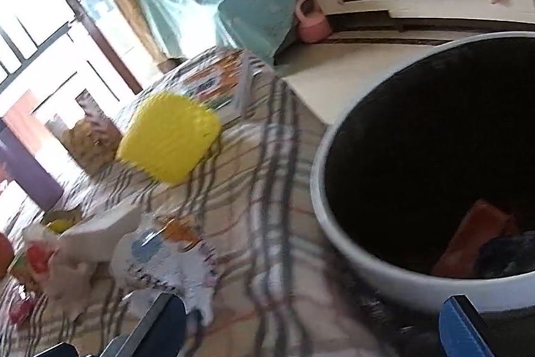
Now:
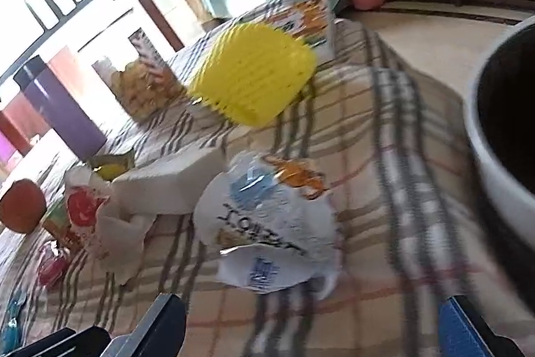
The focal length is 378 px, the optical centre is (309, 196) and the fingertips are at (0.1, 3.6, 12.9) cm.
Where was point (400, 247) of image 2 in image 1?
[253, 283]
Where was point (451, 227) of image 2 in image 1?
[288, 265]
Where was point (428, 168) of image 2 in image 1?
[286, 216]
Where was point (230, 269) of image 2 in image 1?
[136, 307]
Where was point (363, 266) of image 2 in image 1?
[230, 299]
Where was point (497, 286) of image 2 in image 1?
[324, 311]
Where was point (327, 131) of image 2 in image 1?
[221, 187]
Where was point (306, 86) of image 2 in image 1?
[214, 144]
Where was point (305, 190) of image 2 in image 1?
[183, 243]
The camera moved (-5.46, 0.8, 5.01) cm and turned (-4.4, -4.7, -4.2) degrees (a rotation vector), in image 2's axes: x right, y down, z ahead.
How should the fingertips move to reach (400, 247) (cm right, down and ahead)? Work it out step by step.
Match in image 1: (253, 283)
Lens distortion: small
Without the rotation = (253, 283) rotated by (4.4, 4.7, 4.2) degrees = (280, 249)
Shift in x = 280 - 400 = -120 px
Pixels from centre = 280 - 309 = -29 px
Depth = (focal length * move right - pixels from centre * move ahead) / shift = (378 * (-5.46) - (-29) * 5.01) / (-120) = (-2063.88 - (-145.29)) / (-120) = -1918.59 / (-120) = 16.0 cm
Right of the camera ~ 4.0 cm
Down from the camera ~ 2.2 cm
From the fingertips = (right, down, depth) - fingertips = (4.0, 2.2, 16.0) - (0.1, 3.6, 12.9) = (3.9, -1.4, 3.1) cm
Between the fingers? no
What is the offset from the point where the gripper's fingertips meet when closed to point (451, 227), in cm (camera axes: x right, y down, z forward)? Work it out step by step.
Match in image 1: (288, 265)
Lens distortion: small
Without the rotation = (288, 265) rotated by (4.4, 4.7, 4.2) degrees = (315, 235)
Shift in x = 315 - 451 = -136 px
Pixels from centre = 315 - 309 = 6 px
Depth = (focal length * move right - pixels from centre * move ahead) / shift = (378 * (-5.46) - 6 * 5.01) / (-136) = (-2063.88 - 30.06) / (-136) = -2093.94 / (-136) = 15.4 cm
Right of the camera ~ 6.1 cm
Down from the camera ~ 1.3 cm
From the fingertips = (right, down, depth) - fingertips = (6.1, 1.3, 15.4) - (0.1, 3.6, 12.9) = (6.0, -2.3, 2.5) cm
Between the fingers? no
